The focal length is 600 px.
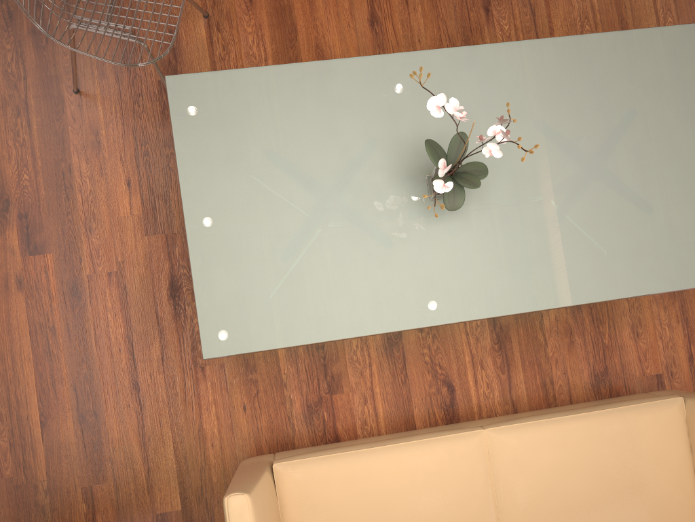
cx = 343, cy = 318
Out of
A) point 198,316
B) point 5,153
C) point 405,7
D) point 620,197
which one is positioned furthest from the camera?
point 405,7

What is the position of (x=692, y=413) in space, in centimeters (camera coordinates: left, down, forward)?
(-127, 34, 218)

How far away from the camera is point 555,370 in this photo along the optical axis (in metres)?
2.59

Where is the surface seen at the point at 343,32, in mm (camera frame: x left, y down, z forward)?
(-4, -1245, 2603)

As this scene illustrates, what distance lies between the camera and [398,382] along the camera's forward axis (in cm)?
252

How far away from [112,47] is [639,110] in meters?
2.08

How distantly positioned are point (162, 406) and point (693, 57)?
7.79ft

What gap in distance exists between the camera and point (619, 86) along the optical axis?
82.4 inches

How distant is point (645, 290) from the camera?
205cm

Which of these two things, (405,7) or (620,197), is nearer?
(620,197)

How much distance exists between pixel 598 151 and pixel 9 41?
93.1 inches

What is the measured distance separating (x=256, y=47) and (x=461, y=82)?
100cm

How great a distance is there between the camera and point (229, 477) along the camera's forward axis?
2436 mm

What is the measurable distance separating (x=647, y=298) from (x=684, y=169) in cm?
71

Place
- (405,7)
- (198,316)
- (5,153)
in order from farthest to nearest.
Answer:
(405,7) > (5,153) > (198,316)

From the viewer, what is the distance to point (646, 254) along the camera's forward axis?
6.77 ft

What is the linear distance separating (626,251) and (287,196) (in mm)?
1173

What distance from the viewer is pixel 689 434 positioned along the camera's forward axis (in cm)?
220

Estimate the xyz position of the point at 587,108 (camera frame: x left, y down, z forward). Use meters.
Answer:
(-0.85, -0.73, 2.08)

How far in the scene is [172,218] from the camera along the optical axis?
248cm

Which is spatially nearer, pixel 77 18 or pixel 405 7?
pixel 77 18

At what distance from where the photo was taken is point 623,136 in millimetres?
2084

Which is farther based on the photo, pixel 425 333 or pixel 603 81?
pixel 425 333
